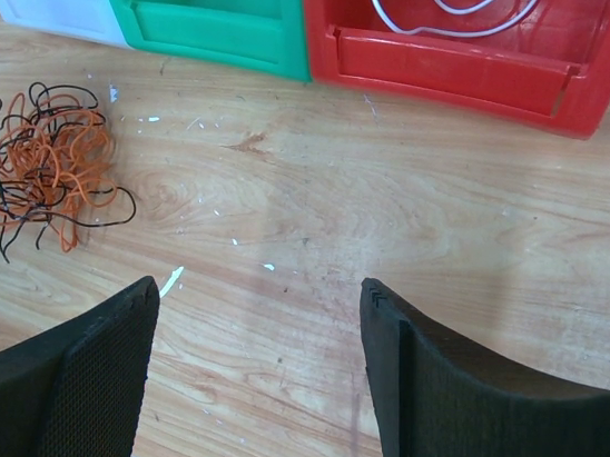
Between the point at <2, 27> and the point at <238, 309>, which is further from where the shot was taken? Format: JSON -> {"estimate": "point at <2, 27>"}
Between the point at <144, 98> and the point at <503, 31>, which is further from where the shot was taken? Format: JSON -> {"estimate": "point at <144, 98>"}
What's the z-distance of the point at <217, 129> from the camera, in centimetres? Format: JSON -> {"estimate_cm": 28.3}
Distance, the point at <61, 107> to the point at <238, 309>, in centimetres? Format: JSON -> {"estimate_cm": 18.3}
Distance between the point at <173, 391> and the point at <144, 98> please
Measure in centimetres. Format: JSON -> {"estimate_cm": 18.7}
